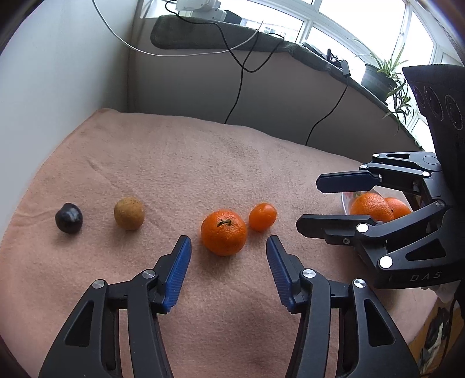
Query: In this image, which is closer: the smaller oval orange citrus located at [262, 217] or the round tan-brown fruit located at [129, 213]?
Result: Should be the round tan-brown fruit.
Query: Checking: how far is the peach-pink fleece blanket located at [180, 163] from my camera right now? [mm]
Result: 201 mm or so.
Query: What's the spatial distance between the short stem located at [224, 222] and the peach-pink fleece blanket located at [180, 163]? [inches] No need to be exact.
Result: Somewhere around 4 in.
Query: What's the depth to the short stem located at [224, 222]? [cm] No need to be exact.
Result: 13 cm from the camera.
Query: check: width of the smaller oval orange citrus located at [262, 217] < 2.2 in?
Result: Yes.
